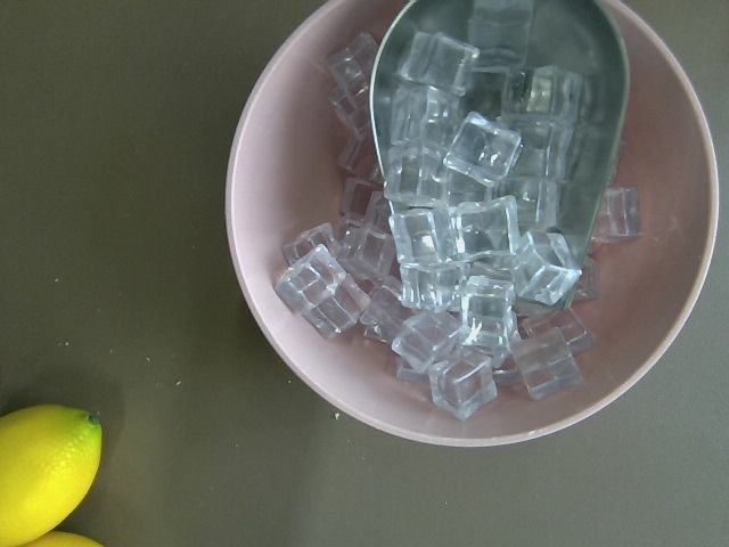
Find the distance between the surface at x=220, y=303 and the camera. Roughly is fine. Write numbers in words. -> three hundred twenty-two millimetres
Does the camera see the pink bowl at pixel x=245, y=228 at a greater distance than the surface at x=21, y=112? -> no
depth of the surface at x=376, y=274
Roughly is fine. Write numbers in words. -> two hundred fifty-nine millimetres
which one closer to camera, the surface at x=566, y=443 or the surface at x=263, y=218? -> the surface at x=263, y=218
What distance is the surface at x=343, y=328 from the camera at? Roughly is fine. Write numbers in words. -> two hundred fifty-seven millimetres
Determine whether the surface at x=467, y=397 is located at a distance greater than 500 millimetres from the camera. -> no
